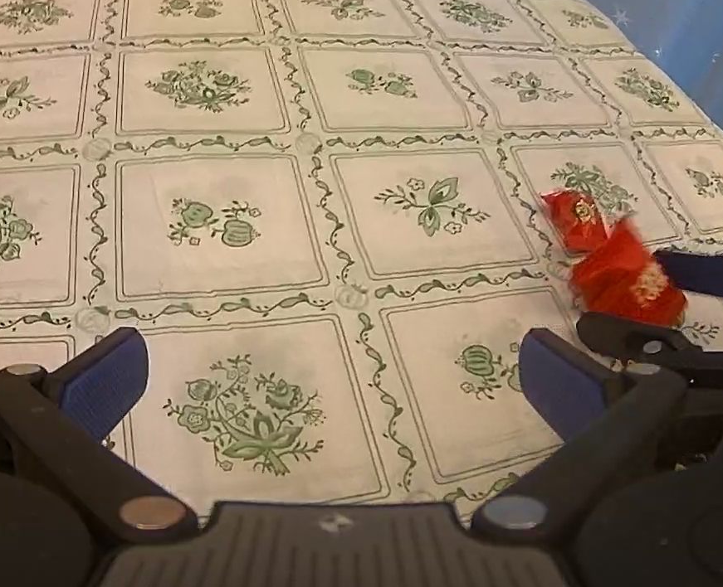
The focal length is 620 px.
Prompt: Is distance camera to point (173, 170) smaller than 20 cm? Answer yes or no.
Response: No

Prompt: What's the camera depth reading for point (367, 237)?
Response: Roughly 25.0 cm

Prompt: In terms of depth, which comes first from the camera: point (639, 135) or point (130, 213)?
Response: Point (130, 213)

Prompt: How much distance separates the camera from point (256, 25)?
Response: Roughly 32.3 cm

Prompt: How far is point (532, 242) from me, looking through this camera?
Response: Roughly 26.9 cm

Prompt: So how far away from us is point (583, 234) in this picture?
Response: Roughly 25.6 cm

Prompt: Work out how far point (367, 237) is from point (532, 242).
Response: Roughly 7.6 cm

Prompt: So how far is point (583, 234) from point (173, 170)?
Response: Roughly 17.7 cm

